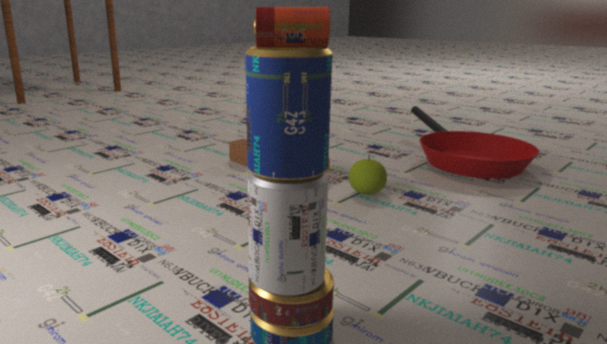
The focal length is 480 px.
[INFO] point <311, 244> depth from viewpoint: 0.43 m.
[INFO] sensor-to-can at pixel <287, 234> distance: 0.42 m.
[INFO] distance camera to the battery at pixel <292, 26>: 0.39 m.
